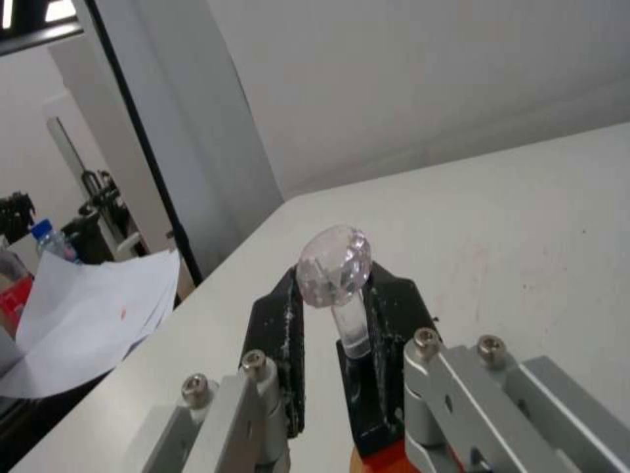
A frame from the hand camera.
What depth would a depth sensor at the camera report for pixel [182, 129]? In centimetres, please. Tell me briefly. Pixel [182, 129] appears at a camera distance of 66.6 centimeters.
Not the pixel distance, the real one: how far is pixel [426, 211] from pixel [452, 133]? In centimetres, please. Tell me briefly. The distance from pixel [426, 211] to pixel [452, 133] is 12.6 centimeters.
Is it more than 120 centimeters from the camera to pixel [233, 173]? No.
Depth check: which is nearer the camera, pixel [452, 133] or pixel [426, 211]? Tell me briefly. In the comparison between pixel [452, 133] and pixel [426, 211], the closer to the camera is pixel [426, 211].
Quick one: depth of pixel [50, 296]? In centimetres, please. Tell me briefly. Along the camera's viewing axis, pixel [50, 296] is 63.8 centimeters out.
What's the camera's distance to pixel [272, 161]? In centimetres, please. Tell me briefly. From the lens, pixel [272, 161] is about 54.1 centimeters away.
